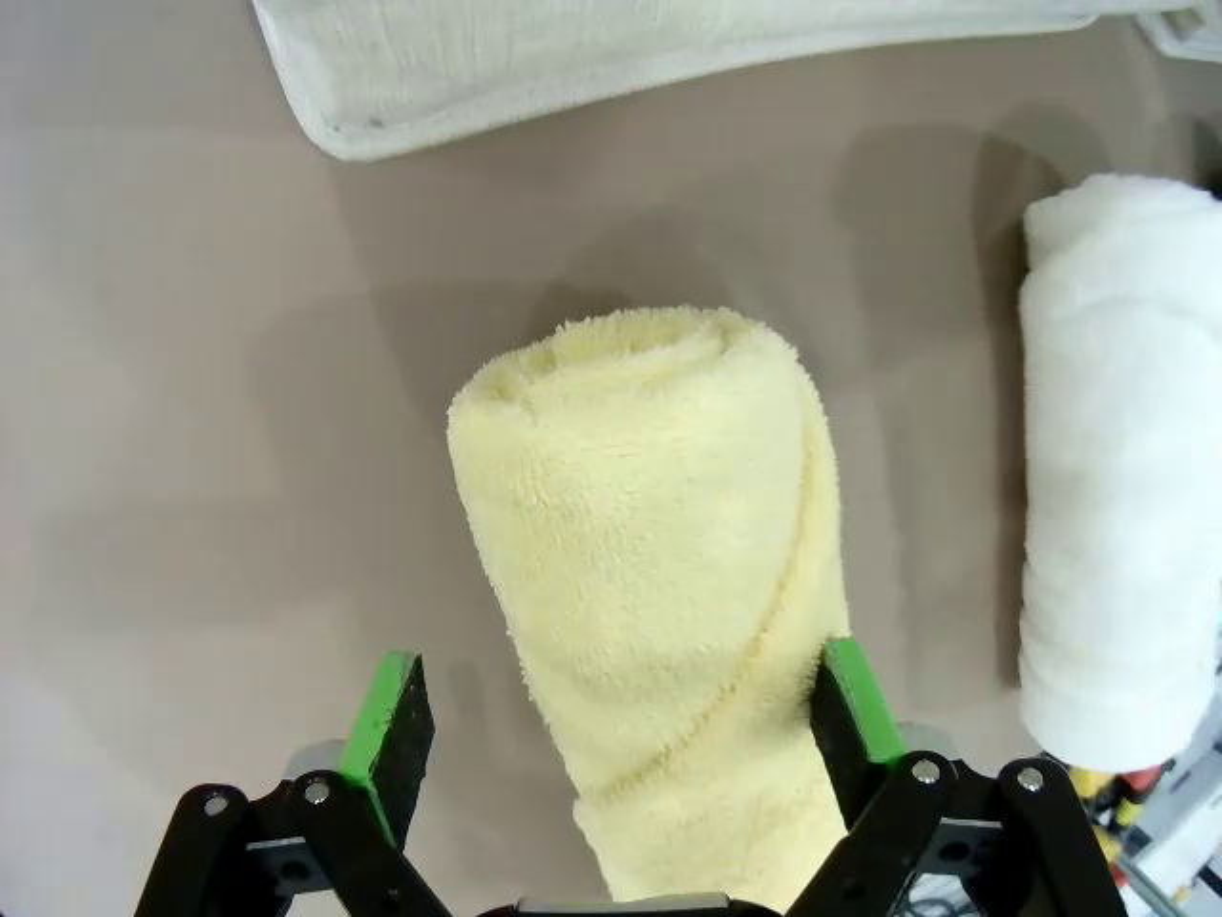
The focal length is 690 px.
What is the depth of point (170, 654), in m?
0.18
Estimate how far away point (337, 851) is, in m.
0.08
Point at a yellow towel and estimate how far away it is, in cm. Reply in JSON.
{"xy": [659, 575], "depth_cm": 12.4}
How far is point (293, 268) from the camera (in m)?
0.16
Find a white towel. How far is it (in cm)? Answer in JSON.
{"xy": [1125, 440], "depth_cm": 16.1}
